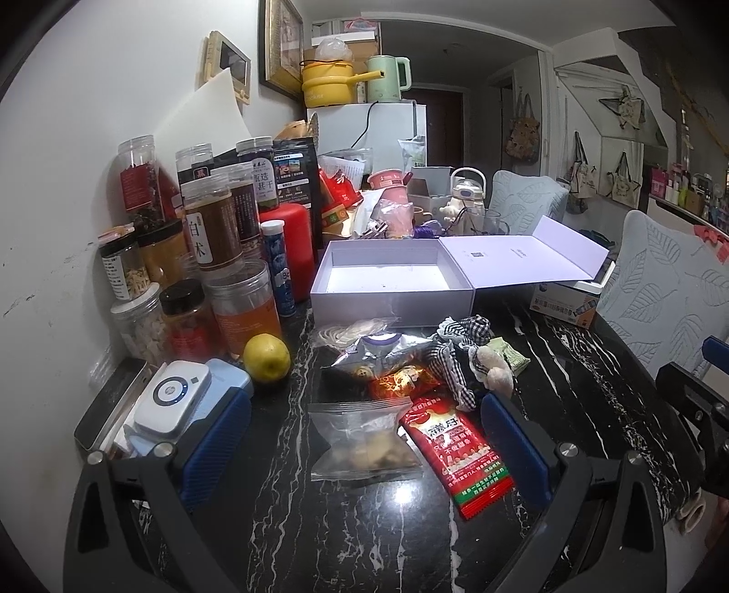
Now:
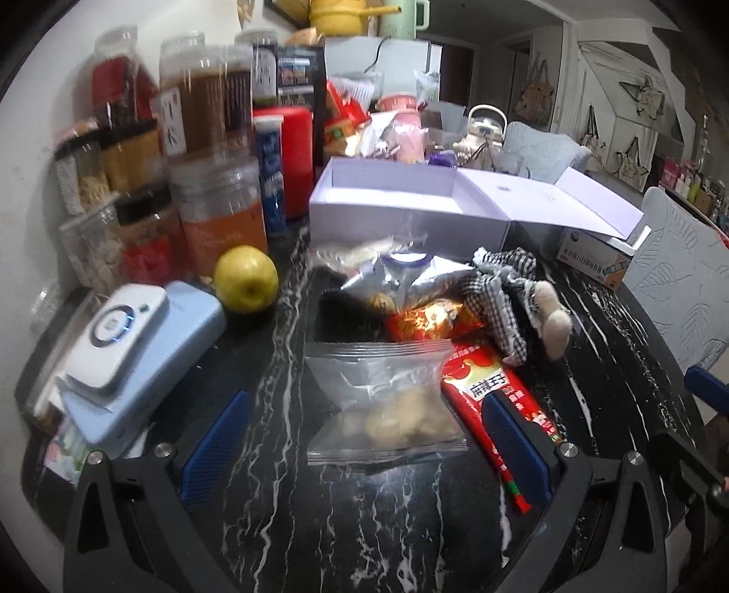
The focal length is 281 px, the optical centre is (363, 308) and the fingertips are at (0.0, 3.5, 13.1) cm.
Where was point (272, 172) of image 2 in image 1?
[279, 268]
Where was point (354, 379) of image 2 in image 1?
[338, 425]
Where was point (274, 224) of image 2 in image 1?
[285, 308]
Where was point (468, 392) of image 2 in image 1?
[426, 432]
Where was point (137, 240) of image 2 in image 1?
[180, 327]
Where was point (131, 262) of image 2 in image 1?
[176, 342]
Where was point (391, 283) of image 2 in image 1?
[370, 358]
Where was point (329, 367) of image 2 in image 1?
[323, 419]
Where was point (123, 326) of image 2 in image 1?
[180, 392]
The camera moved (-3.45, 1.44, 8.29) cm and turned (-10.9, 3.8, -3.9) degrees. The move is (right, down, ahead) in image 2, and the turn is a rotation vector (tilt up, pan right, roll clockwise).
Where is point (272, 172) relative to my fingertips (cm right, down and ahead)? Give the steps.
In image 1: (279, 268)
Lens distortion: too large to triangulate
Estimated depth ≈ 27.5 cm
Right of the camera ≈ -10.1 cm
Down from the camera ≈ -15.2 cm
From the fingertips = (right, down, depth) - fingertips = (-10.1, -15.2, 27.5) - (0.0, 3.5, 13.1) = (-10.1, -18.7, 14.4) cm
Would closing now pinch that exact spot? no
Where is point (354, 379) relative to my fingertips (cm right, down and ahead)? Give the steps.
In image 1: (338, 425)
Lens distortion: small
Corrected for the turn = (338, 425) rotated by (10.9, -3.8, 3.9) degrees = (315, 365)
Parallax in x = 315 - 354 = -39 px
Pixels from centre = 315 - 363 = -48 px
Depth = (focal length · move right - pixels from centre · move ahead) / parallax = (281 · (-3.45) - (-48) · 8.29) / (-39) = (-969.45 - (-397.92)) / (-39) = -571.53 / (-39) = 14.7 cm
Right of the camera = (x - centre x) · depth / focal length = (354 - 363) · 14.7 / 281 = -0.5 cm
Down from the camera = (y - centre y) · depth / focal length = (379 - 308) · 14.7 / 281 = 3.7 cm
From the fingertips = (right, down, depth) - fingertips = (-0.5, 3.7, 14.7) - (0.0, 3.5, 13.1) = (-0.5, 0.2, 1.6) cm
Would closing now pinch that exact spot? maybe
